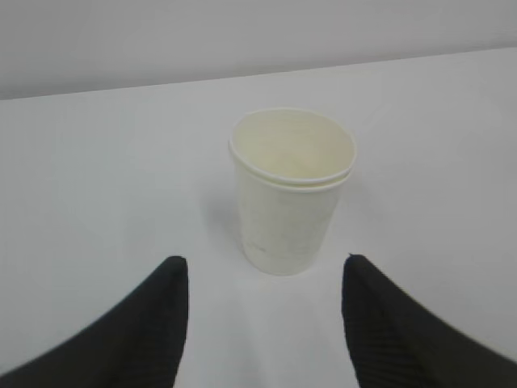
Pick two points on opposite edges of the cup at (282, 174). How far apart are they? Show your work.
Real size ≈ 10.3 cm
Edges: (248, 259), (308, 110)
Size in the image = √((308 - 248)² + (259 - 110)²) = 161 px
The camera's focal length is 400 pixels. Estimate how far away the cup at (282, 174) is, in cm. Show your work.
Depth = focal length · real size / size in the image = 400 · 10.3 / 161 = 25.6 cm
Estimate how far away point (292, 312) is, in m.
0.24
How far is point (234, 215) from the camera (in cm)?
29.9
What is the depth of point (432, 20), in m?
0.53
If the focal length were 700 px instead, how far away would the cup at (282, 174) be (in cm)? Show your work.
Depth = focal length · real size / size in the image = 700 · 10.3 / 161 = 44.8 cm
